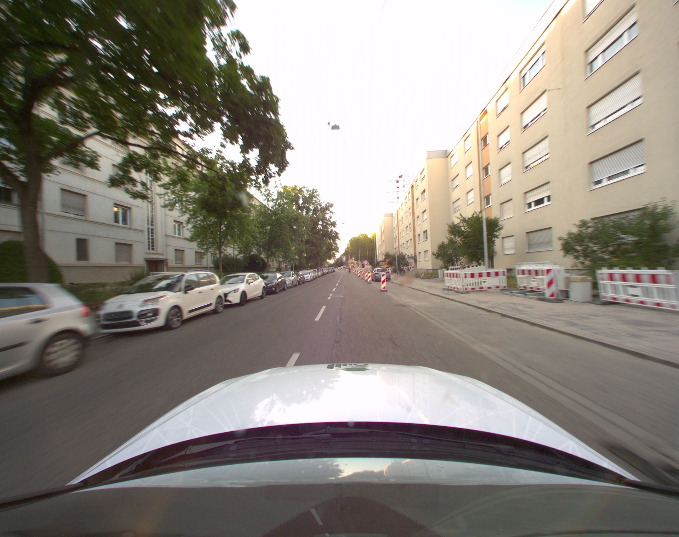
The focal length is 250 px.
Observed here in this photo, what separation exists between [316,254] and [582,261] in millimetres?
64149

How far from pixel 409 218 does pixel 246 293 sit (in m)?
39.1

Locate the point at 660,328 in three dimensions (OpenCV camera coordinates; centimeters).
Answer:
(624, 120, 501)

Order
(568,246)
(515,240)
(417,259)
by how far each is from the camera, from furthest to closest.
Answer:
(417,259) > (515,240) > (568,246)

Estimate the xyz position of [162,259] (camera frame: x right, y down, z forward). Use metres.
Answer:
(-17.37, -0.74, 24.27)

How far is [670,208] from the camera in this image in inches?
371

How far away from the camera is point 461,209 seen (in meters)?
28.7

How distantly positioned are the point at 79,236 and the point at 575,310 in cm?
2639

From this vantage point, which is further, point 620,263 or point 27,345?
point 620,263

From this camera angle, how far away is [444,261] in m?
26.9

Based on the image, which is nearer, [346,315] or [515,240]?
[346,315]

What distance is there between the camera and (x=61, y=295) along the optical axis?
415 cm

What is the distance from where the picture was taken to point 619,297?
762 centimetres

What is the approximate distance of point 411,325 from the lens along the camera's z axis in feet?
22.3

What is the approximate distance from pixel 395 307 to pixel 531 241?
13.7 metres

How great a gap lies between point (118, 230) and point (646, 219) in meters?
30.5

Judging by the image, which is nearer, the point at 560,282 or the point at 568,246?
the point at 560,282

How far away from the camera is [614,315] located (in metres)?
6.34

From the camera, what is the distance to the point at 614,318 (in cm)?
596

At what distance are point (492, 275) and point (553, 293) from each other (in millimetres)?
2944

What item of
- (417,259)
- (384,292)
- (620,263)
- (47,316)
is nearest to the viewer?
(47,316)

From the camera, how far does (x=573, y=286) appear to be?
897 centimetres

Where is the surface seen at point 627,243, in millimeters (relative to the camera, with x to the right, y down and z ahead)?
(11381, -923, 10196)
